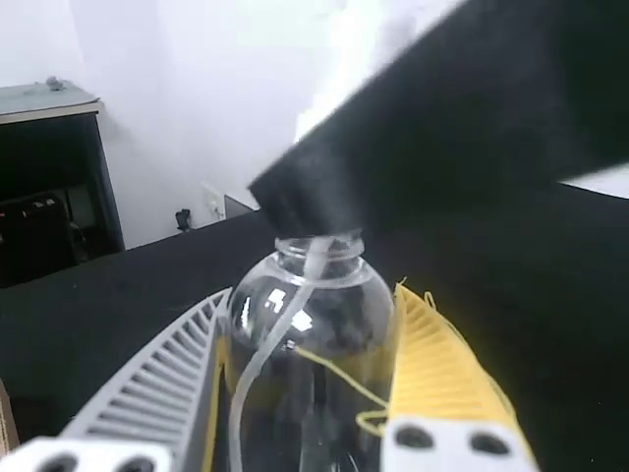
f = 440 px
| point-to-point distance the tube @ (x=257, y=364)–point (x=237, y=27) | 110.5 cm |
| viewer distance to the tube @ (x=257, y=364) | 10.3 cm |
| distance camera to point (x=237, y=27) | 105.8 cm |
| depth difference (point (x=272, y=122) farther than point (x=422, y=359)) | 99.0 cm |
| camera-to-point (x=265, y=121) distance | 110.4 cm |
